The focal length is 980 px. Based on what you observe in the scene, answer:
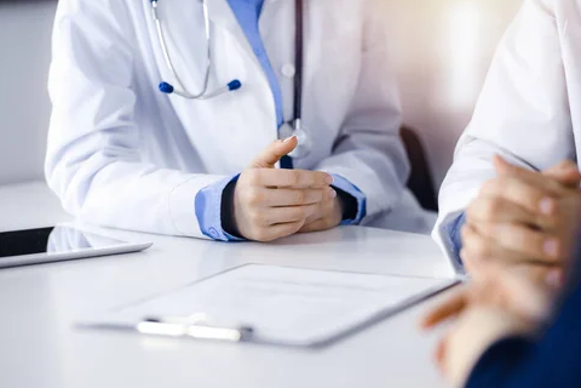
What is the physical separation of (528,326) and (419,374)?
144mm

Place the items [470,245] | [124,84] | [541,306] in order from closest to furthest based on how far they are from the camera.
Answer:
[541,306] < [470,245] < [124,84]

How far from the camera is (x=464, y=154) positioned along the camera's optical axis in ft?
4.39

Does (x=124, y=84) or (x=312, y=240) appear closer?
(x=312, y=240)

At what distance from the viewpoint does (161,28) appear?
5.07ft

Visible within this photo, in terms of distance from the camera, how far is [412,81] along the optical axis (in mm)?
2216

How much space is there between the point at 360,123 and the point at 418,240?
50cm

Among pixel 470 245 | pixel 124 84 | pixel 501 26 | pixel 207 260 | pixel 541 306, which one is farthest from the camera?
pixel 501 26

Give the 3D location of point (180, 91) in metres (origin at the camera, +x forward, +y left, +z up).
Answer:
(1.53, 0.17, 0.16)

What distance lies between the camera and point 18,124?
207 centimetres

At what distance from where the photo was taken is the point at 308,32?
1.64m

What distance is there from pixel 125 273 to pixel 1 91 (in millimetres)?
1070

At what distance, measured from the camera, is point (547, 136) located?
4.26ft

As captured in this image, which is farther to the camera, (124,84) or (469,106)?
(469,106)

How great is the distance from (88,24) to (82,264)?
1.69ft

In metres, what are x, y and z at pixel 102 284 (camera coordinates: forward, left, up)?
(1.04, 0.20, -0.10)

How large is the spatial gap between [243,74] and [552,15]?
1.57 ft

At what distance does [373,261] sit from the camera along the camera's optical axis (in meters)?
1.15

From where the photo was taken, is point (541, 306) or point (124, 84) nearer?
point (541, 306)

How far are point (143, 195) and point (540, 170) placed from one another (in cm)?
54

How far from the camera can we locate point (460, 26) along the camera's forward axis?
210cm

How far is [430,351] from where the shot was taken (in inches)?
30.9

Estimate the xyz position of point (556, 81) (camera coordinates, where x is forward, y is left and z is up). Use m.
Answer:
(1.32, -0.36, 0.15)
